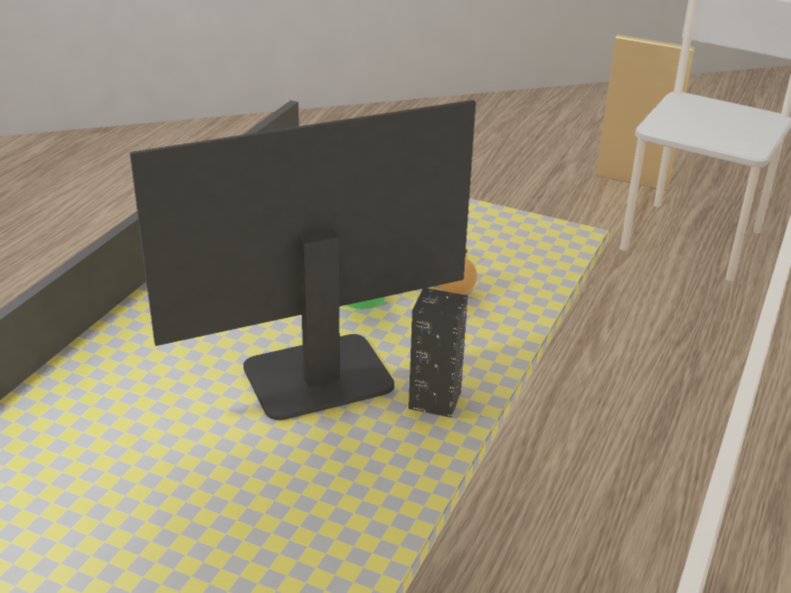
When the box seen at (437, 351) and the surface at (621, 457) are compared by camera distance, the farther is the surface at (621, 457).
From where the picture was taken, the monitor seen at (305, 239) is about 1.57 metres away.
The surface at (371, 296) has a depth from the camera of 1.70 metres.
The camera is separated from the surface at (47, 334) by 1.75 metres.
